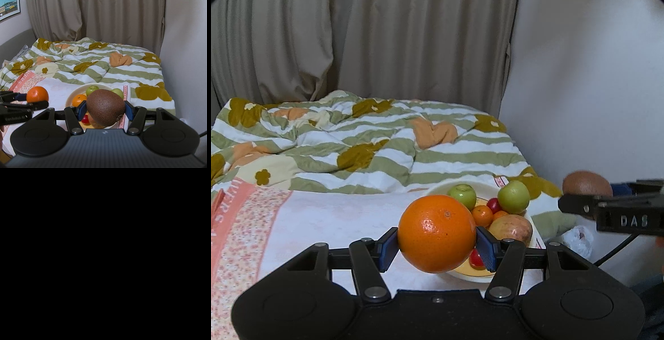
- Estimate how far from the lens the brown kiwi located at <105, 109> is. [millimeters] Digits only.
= 111
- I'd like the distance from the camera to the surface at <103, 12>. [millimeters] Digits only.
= 1038
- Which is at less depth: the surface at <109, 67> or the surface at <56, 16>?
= surface at <109, 67>
